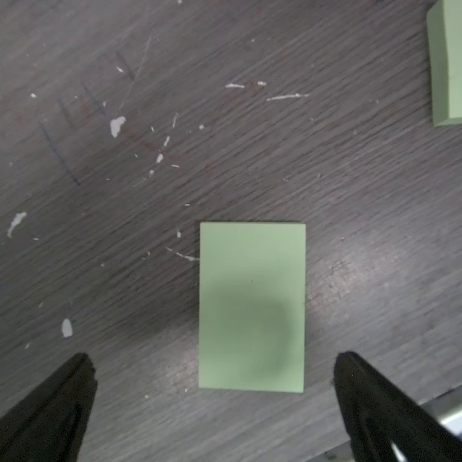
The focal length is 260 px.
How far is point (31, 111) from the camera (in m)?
0.140
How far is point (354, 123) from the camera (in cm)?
13.1
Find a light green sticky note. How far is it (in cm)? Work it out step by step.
Pixel: (253, 255)
Edges: (200, 306), (304, 307)
Span in the image = sqrt((304 - 200)**2 + (307 - 306)**2) = 104 px
Real span ~ 5.2 cm
Distance from the camera = focal length * real span / span in the image = 260 * 5.2 / 104 = 13.0 cm
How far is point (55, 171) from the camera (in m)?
0.140
